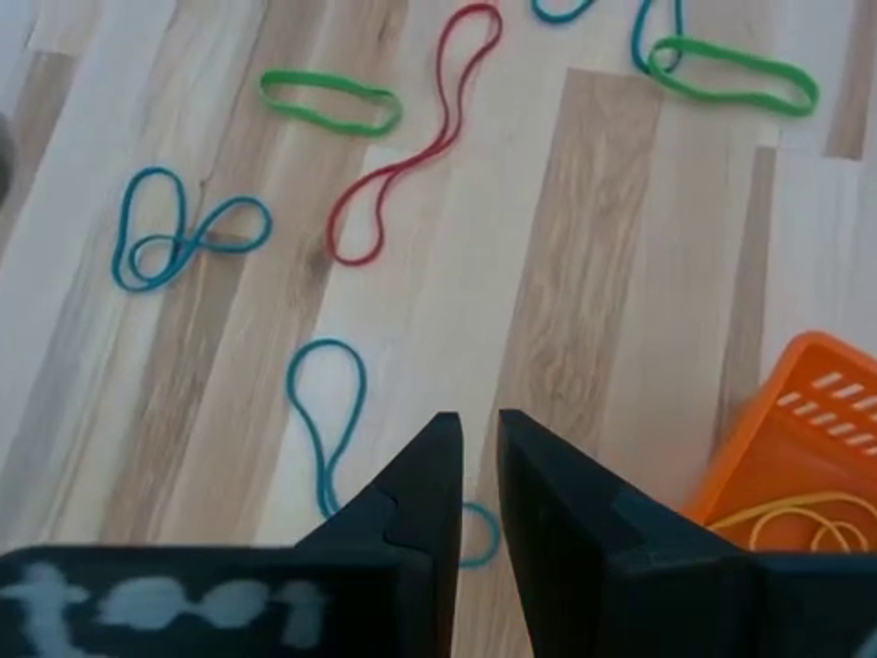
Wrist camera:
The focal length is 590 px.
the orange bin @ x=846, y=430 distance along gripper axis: 9.8 centimetres
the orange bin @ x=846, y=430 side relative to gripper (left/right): Right
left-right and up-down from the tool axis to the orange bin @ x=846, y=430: 14.6 centimetres right / 5.3 centimetres down
